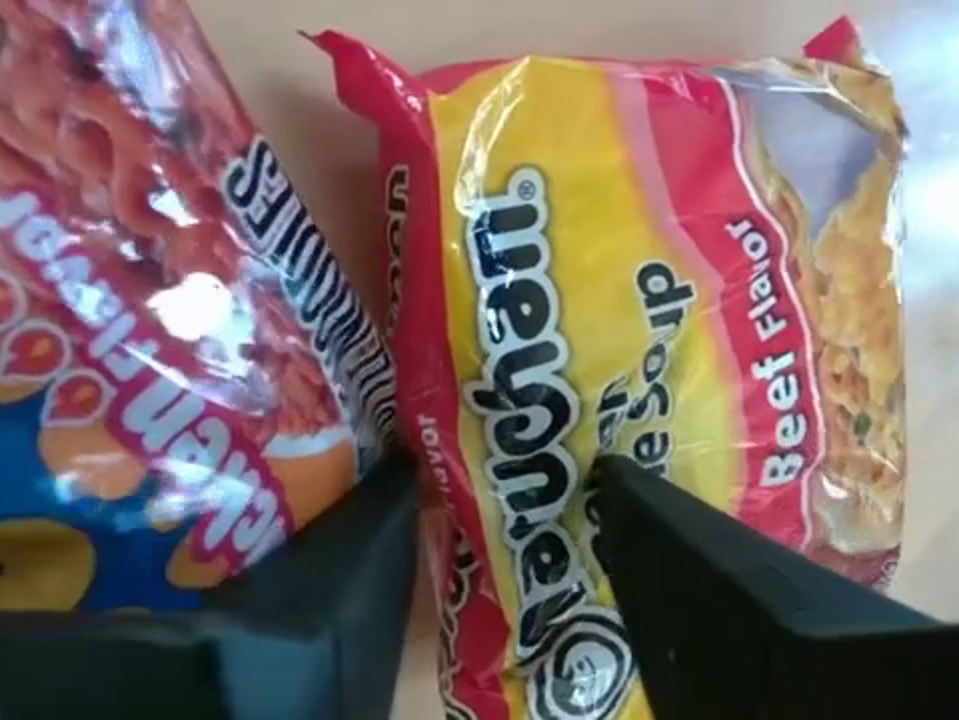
Compared with the jaws, is the red-yellow Maruchan noodle packet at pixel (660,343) on the left or the right? Format: JSON
Answer:
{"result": "right"}
How far does the red-yellow Maruchan noodle packet lie from the point of view of this shot in inches? A rough figure will do. Format: JSON
Answer:
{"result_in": 5}
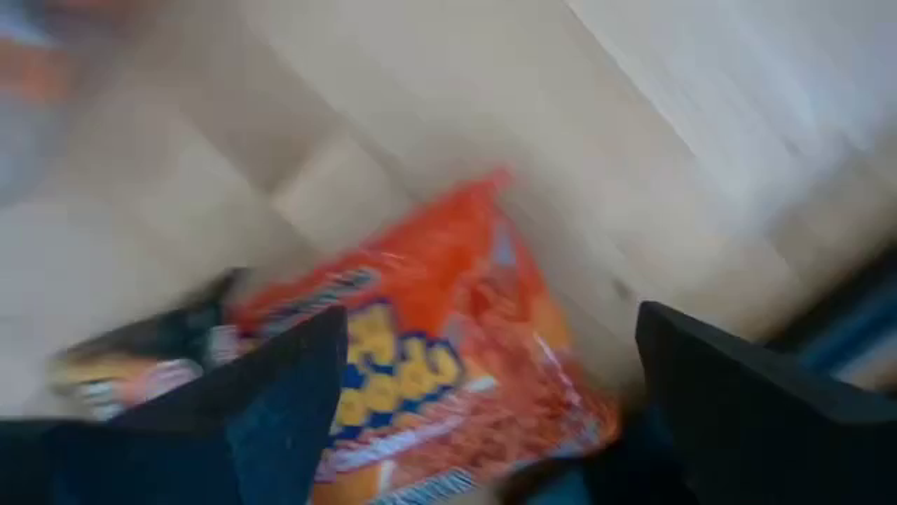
Compared with the jaws, is the orange-red loose packet at pixel (419,349) on the left or the right? Format: JSON
Answer:
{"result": "left"}
How far does the orange-red loose packet at pixel (419,349) lie from the point of view of this shot in inches? A rough figure will do. Format: JSON
Answer:
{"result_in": 6}
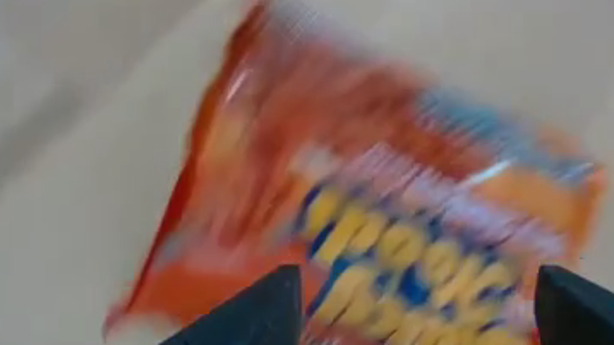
How far does the orange-red packet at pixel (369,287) lie from the point of view of this shot in inches? A rough figure will do. Format: JSON
Answer:
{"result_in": 7}
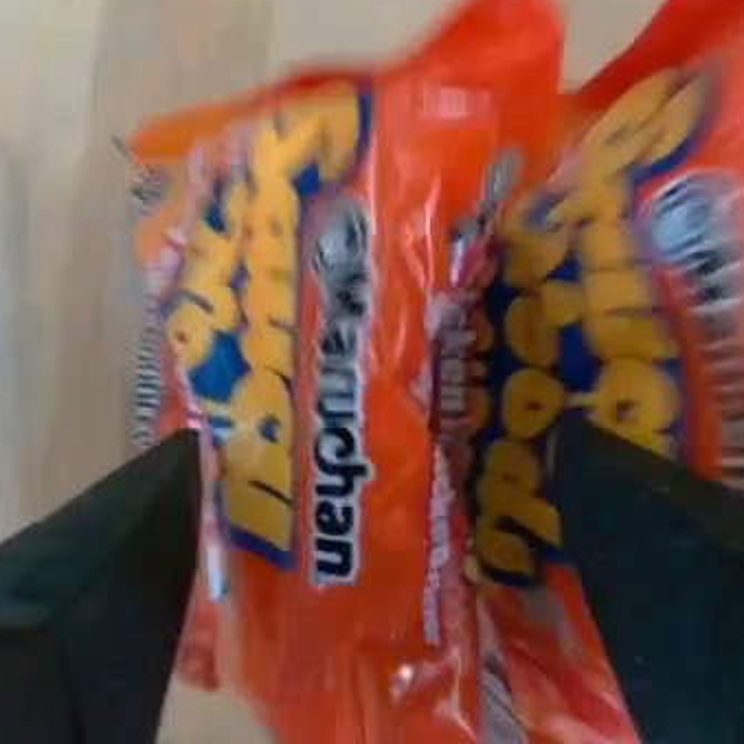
How far does the orange-red packet at pixel (301,393) lie from the point of view of this shot in inches? A rough figure will do. Format: JSON
Answer:
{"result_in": 4}
